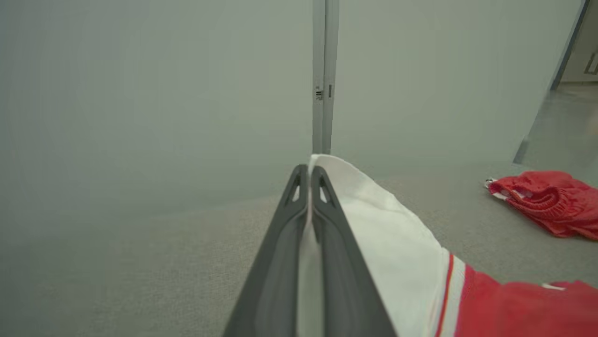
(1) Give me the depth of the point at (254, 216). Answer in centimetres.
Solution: The range from the camera to the point at (254, 216) is 34.1 centimetres.
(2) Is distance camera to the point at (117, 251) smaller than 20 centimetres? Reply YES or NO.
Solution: NO
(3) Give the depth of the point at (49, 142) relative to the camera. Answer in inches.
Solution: The distance between the lens and the point at (49, 142) is 19.4 inches.
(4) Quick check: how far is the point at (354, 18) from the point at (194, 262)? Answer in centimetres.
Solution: A straight line from the point at (354, 18) to the point at (194, 262) would be 61.8 centimetres long.
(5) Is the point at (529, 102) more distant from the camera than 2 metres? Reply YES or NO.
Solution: NO
